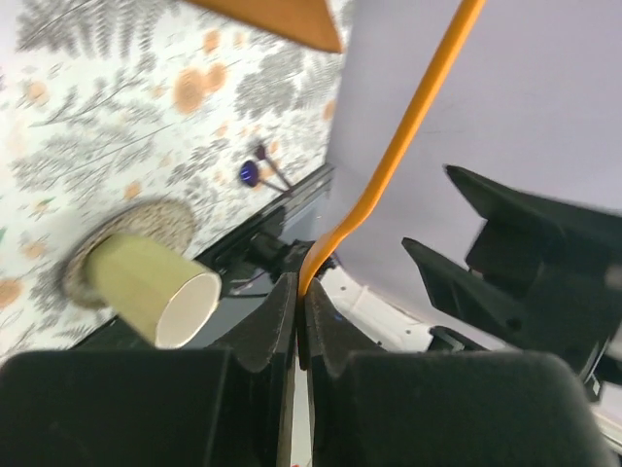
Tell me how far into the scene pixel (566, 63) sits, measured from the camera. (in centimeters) 54.7 centimeters
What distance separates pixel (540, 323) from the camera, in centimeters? 23.4 centimeters
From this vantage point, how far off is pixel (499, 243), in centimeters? 26.6 centimeters
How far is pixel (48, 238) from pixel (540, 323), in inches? 15.2 inches
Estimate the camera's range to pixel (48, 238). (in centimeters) 33.0 centimeters
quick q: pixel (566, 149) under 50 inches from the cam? yes
